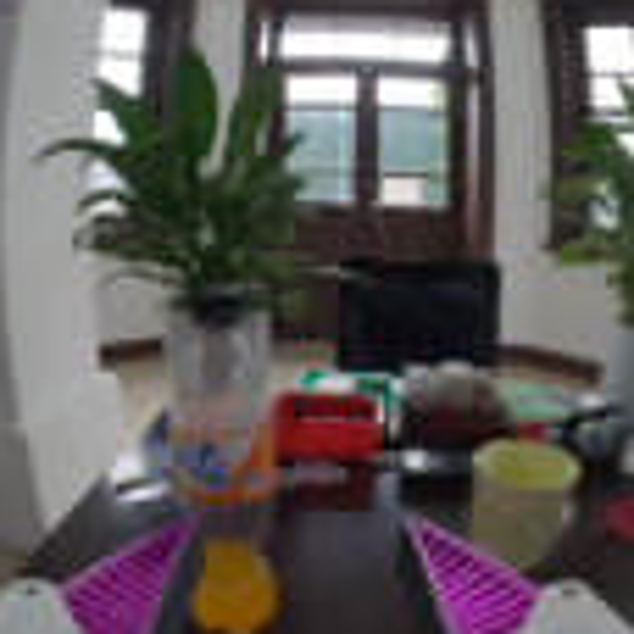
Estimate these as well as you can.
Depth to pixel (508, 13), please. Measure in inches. It's about 117.6 in away.
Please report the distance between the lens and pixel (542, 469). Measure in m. Looks like 0.398 m.
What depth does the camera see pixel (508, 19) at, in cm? That's 300.0 cm.
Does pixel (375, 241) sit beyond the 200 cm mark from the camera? yes
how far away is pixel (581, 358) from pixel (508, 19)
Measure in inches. 104.9 in or so.
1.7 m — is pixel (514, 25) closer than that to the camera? no
